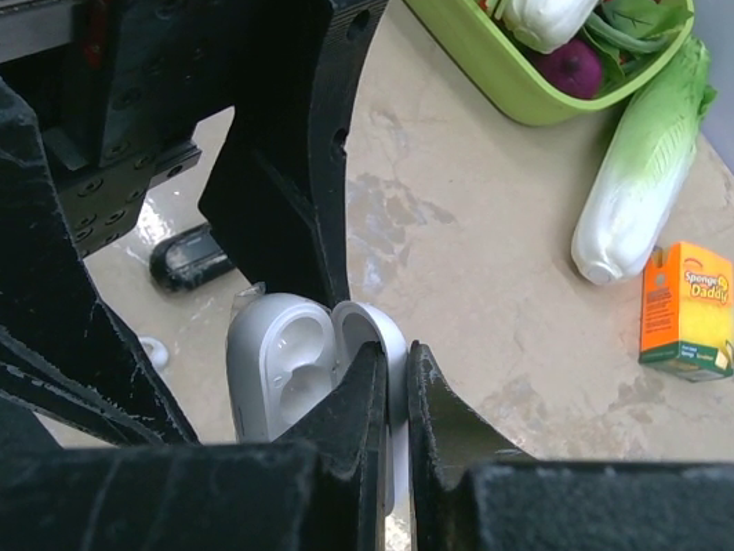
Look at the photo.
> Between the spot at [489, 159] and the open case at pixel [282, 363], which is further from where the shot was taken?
the spot at [489, 159]
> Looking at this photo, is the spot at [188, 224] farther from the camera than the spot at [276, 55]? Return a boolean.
true
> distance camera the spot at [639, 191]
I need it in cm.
47.0 cm
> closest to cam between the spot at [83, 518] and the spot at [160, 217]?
the spot at [83, 518]
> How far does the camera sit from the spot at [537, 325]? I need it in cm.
47.9 cm
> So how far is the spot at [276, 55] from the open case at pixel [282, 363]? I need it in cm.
7.3 cm
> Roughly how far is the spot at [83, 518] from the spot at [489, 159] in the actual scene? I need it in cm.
51.2 cm
